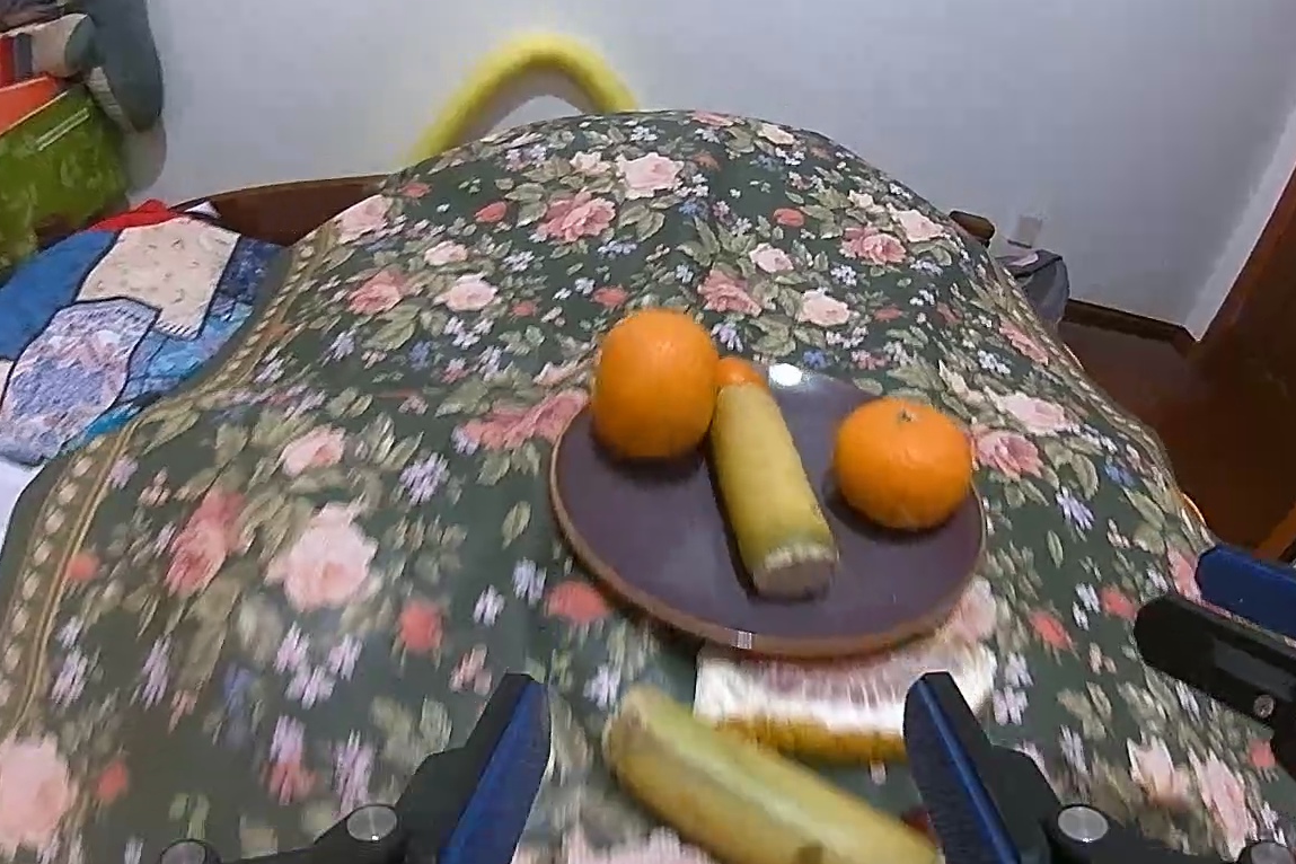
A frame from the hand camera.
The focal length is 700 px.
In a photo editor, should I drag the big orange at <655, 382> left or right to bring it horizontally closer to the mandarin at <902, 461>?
right

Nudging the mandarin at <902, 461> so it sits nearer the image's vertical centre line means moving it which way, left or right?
left

